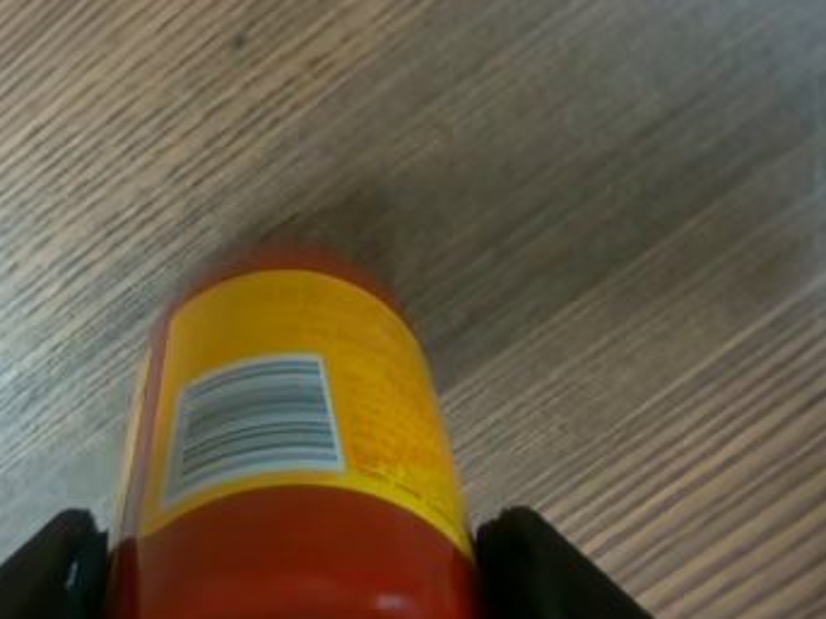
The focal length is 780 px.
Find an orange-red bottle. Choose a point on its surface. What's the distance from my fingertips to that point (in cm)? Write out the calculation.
Where the fingertips would meet: pixel (292, 551), depth ≈ 9.5 cm
Orange-red bottle: pixel (295, 569), depth ≈ 7.5 cm
Forward = object depth − fingertip depth = 7.5 − 9.5 = -2.0 cm
Right of the fingertips ≈ 0.0 cm
Down from the fingertips ≈ -0.5 cm
Distance = √(forward² + right² + down²) = √((-2.0)² + 0.0² + (-0.5)²) = 2.1 cm
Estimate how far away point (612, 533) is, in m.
0.219
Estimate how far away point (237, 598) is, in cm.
7.4
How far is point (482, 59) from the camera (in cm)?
19.0
